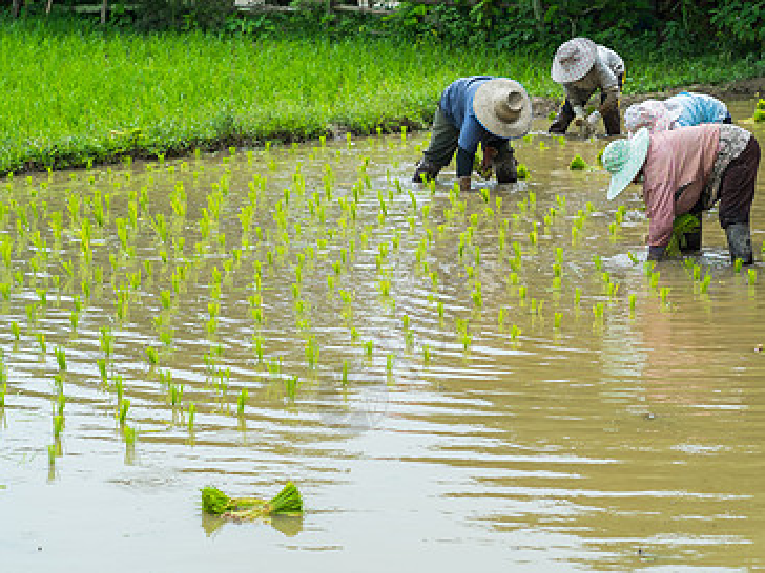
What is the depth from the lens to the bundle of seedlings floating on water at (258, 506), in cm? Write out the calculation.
Edges: (200, 504), (303, 499)
Physical span across the view ≈ 27.8 cm
Apparent span = √((303 - 200)² + (504 - 499)²) = 103 px
Focal length ≈ 2370 px
Depth = focal length · physical span / apparent span = 2370 · 27.8 / 103 = 639.7 cm
